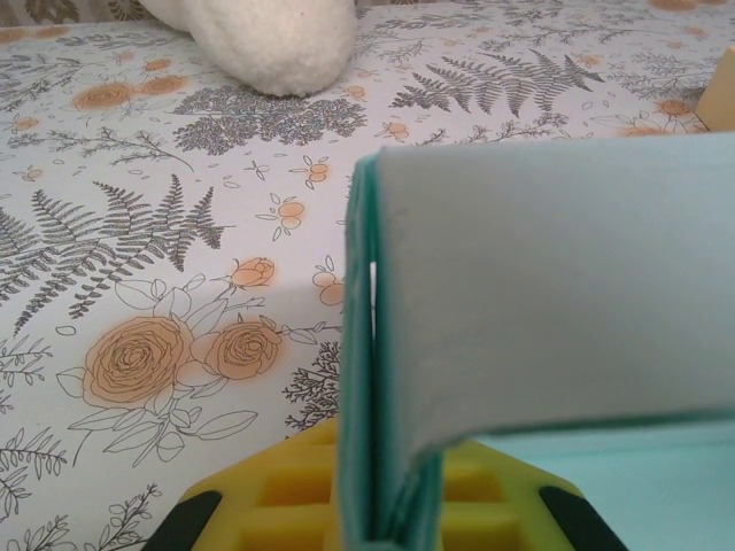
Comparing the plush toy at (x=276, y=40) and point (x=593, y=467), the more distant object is the plush toy at (x=276, y=40).
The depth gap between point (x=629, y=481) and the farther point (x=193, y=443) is 60 millimeters.
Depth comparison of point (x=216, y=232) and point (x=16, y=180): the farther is point (x=16, y=180).
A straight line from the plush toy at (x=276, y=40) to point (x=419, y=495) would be 265 millimeters long.
